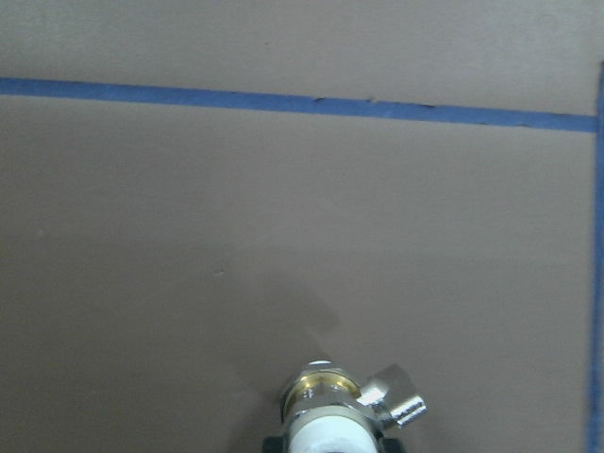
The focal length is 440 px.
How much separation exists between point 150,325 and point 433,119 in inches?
7.68

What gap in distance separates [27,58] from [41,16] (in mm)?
26

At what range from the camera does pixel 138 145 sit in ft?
0.81

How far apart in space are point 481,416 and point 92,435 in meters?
0.21

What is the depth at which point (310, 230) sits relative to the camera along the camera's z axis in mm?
245

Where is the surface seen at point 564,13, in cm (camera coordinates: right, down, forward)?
(15.4, -12.7, 25.6)

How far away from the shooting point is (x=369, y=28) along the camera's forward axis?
253mm

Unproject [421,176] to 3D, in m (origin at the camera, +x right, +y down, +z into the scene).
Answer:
(0.067, -0.029, 0.248)

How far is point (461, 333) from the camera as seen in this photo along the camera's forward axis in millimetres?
242

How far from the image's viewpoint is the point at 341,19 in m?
0.25

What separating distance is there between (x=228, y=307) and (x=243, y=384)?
0.04 meters

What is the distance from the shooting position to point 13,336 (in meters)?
0.24

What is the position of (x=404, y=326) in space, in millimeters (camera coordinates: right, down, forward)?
(56, 53, 242)

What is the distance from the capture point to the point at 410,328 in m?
0.24

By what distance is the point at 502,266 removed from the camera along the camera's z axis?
246 millimetres

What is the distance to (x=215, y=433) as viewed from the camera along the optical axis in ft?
0.77

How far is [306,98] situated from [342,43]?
1.51 inches

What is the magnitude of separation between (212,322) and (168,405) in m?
0.05
